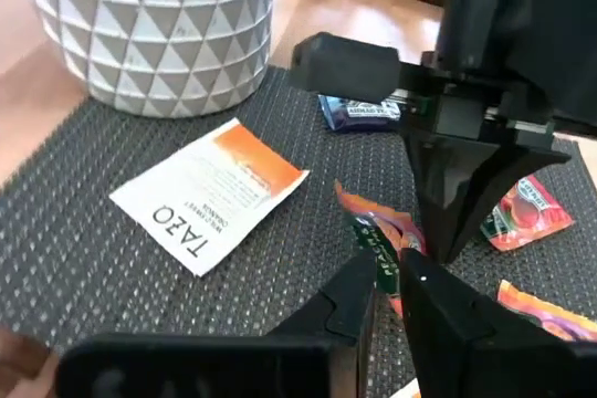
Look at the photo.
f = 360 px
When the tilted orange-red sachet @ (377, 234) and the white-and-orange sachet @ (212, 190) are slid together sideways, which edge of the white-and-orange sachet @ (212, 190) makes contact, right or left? right
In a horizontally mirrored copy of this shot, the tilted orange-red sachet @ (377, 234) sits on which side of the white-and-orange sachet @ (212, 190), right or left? left
